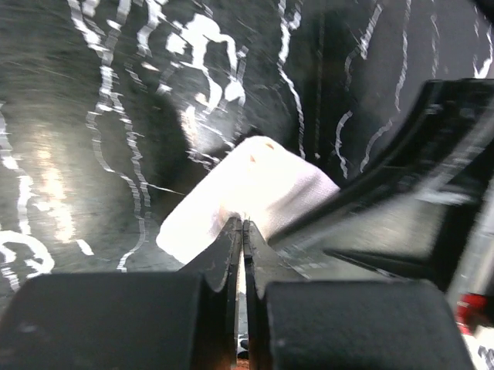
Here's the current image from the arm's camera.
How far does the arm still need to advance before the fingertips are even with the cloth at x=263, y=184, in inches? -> Approx. 0.9in.
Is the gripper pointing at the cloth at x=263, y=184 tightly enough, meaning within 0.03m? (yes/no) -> yes
